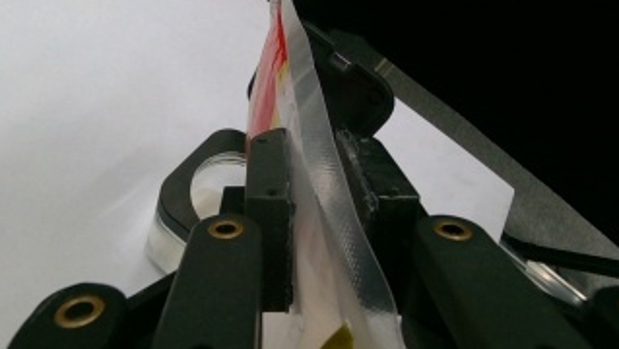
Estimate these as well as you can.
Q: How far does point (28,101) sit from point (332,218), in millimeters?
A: roughly 301 mm
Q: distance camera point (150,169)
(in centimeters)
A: roughly 30.4 cm
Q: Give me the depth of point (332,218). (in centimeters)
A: roughly 8.4 cm
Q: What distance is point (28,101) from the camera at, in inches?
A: roughly 11.3 in
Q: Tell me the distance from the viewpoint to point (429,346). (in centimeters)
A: roughly 7.4 cm
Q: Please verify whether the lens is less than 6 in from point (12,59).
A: no
